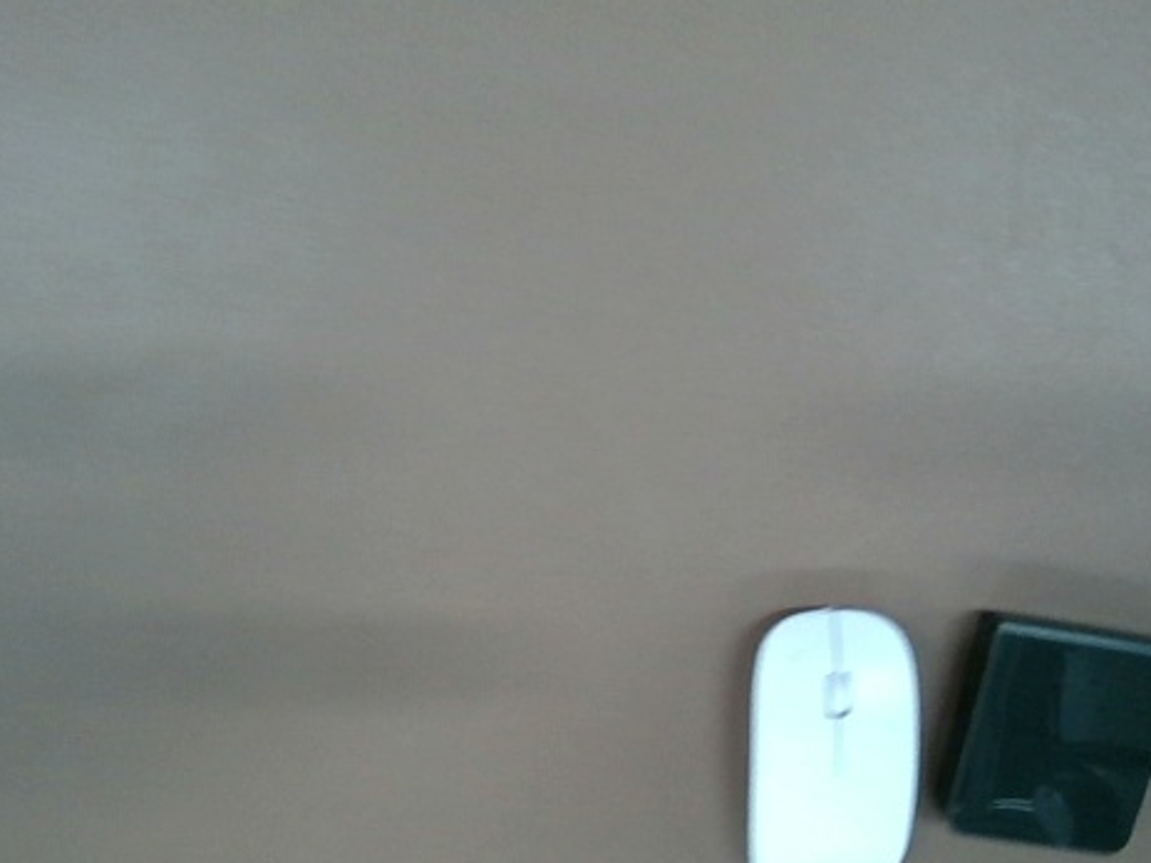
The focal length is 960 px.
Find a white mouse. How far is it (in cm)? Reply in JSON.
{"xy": [832, 787], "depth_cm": 33.4}
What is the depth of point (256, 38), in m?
0.296
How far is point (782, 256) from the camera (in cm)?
31.5
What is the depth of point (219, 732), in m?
0.353
